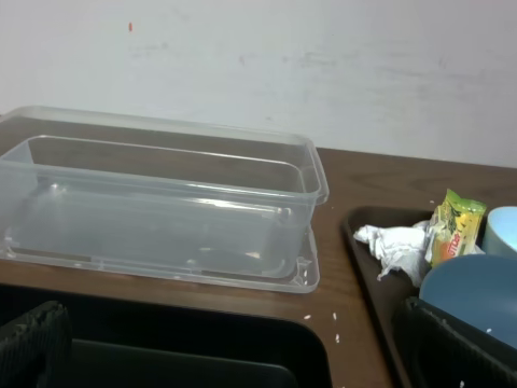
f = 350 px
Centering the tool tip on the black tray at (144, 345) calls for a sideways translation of 63mm to the left.
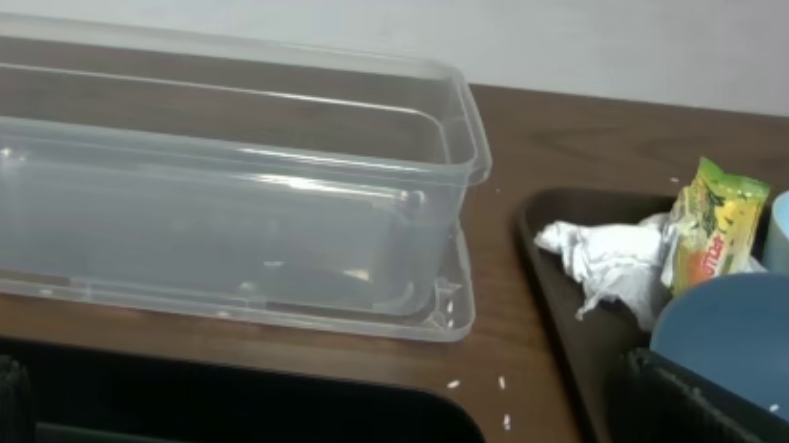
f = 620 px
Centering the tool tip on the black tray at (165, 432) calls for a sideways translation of 63mm to the left.
